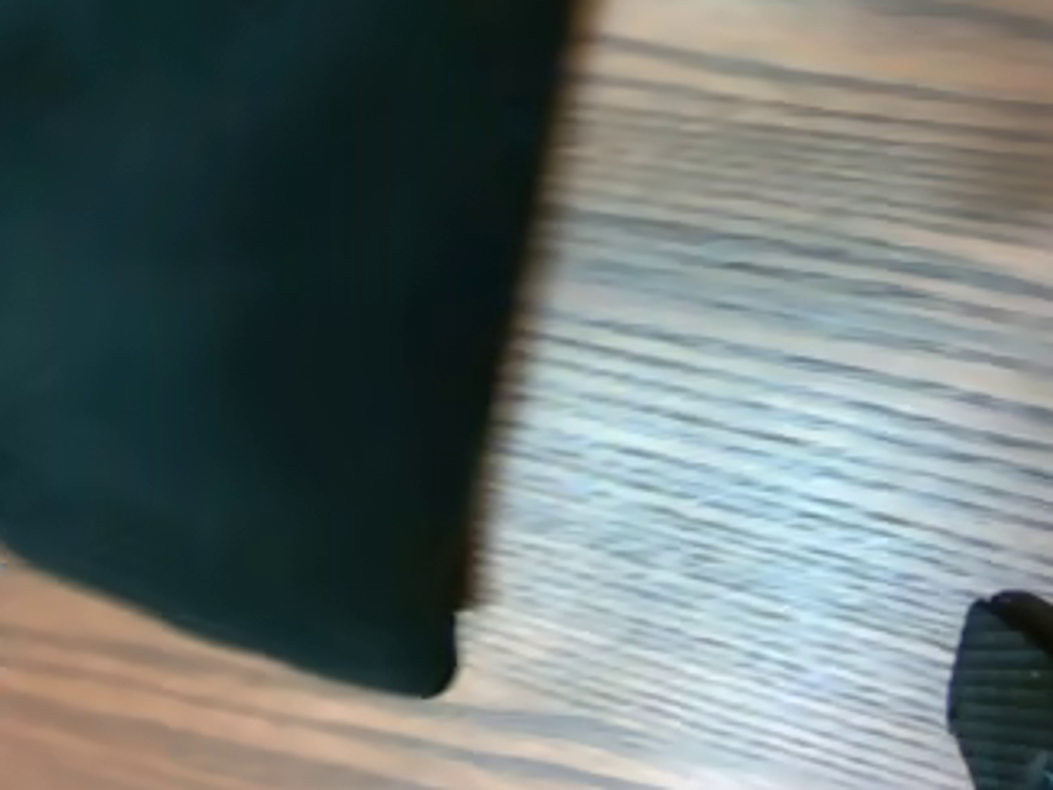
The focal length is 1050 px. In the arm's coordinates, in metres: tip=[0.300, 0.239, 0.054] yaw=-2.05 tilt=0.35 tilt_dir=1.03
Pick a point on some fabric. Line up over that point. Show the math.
Fabric: pixel (1, 4)
Spot straight below the gripper: (613, 345)
Gap right in the picture ~ -0.098 m
Gap up in the picture ~ 0.041 m
Picture right, in the arm's axes = (cos(yaw), sin(yaw)) = (cos(-2.05), sin(-2.05)) = (-0.461, -0.887)
Picture up, in the arm's axes = (-sin(yaw), cos(yaw)) = (0.887, -0.461)
Move = gap right * picture right + gap up * picture up = -0.098 * (-0.461, -0.887) + 0.041 * (0.887, -0.461) = (0.082, 0.068) m
Goal = tip + move = (0.300, 0.239) + (0.082, 0.068) = (0.382, 0.307) m
Length of the move = sqrt(0.082**2 + 0.068**2) = 0.107 m
Lined up to begin with (within 0.02 m)? 0.107 >= 0.02, so no
